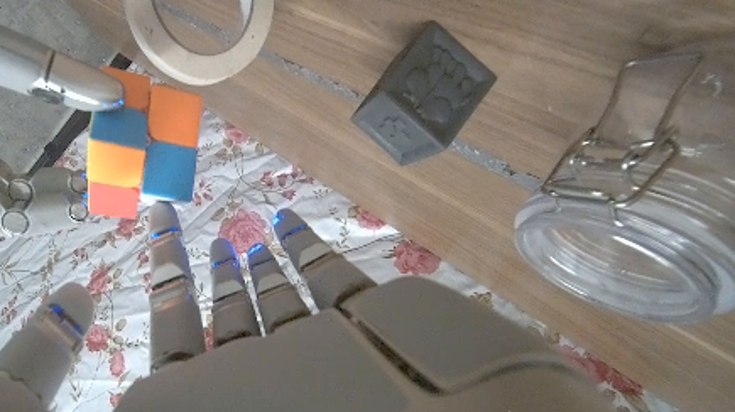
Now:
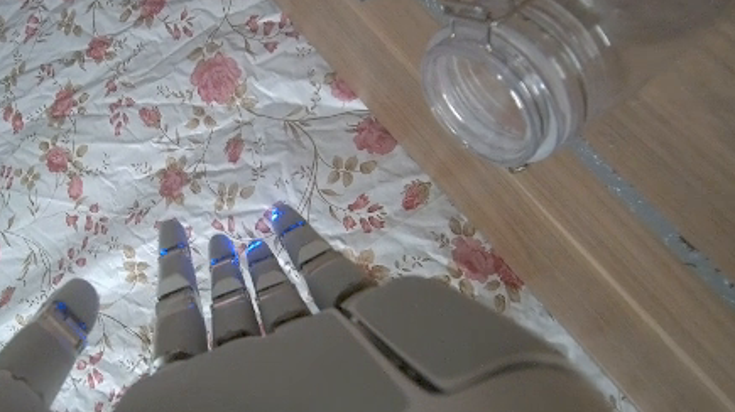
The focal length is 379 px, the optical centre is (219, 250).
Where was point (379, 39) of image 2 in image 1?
[405, 178]
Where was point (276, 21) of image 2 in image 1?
[288, 172]
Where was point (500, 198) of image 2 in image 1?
[586, 304]
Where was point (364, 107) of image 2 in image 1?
[394, 231]
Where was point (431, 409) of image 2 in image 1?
on the gripper
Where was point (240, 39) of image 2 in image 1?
[259, 194]
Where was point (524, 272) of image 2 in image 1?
[639, 376]
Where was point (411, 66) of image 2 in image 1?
[446, 197]
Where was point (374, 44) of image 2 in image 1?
[399, 182]
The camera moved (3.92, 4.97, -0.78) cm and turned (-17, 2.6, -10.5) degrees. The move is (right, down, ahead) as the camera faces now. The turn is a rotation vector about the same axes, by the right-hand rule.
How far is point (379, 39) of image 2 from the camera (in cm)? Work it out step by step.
Match in image 1: (405, 178)
Lens distortion: small, but non-square pixels can throw off triangulation
Estimated depth ≈ 40.5 cm
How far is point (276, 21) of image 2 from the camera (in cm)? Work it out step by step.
Match in image 1: (288, 172)
Lens distortion: small, but non-square pixels can throw off triangulation
Estimated depth ≈ 60.9 cm
